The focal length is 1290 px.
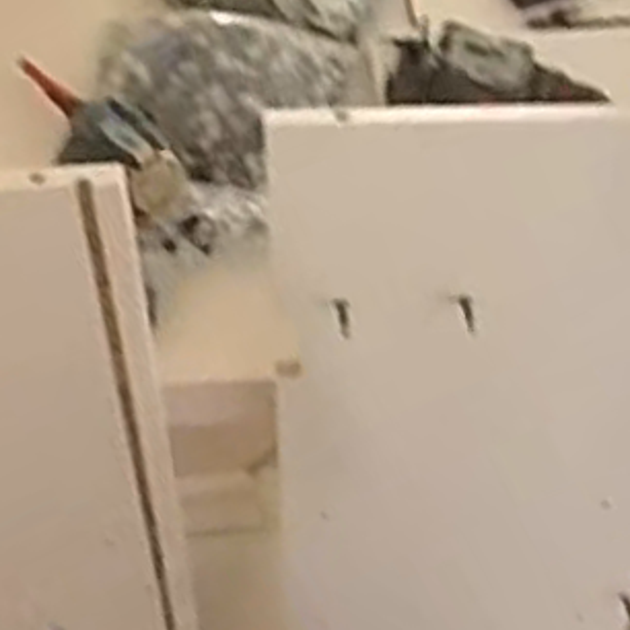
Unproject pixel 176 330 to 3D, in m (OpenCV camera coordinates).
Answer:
(-0.109, 0.013, 1.024)

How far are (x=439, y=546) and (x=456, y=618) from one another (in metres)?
0.119

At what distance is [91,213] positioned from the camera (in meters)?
0.792

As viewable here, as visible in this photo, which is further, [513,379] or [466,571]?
[466,571]

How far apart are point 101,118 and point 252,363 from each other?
0.225m

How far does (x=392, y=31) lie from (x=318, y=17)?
8.5 cm

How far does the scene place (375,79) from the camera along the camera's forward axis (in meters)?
1.141

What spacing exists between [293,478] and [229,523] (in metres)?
0.190

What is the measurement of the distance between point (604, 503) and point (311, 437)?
277mm

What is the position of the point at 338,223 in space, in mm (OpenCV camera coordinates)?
(16, -62, 885)

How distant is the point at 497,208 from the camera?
0.895 m

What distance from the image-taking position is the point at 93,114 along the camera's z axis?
3.380ft

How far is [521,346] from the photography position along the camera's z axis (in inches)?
37.87

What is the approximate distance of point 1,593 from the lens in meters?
1.118

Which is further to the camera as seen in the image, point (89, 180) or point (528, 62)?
point (528, 62)

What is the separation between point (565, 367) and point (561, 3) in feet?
1.339

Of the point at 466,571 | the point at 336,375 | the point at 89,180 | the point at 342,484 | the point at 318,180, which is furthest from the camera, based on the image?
the point at 466,571

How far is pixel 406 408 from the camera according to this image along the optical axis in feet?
3.294

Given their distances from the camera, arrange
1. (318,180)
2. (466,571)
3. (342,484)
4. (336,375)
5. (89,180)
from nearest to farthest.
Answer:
(89,180), (318,180), (336,375), (342,484), (466,571)

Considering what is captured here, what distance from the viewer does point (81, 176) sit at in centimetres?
77.2

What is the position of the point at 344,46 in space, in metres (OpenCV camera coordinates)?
(0.027, -0.232, 1.142)

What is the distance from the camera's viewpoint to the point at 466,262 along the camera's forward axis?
3.015ft

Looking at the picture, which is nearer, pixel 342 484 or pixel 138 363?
pixel 138 363
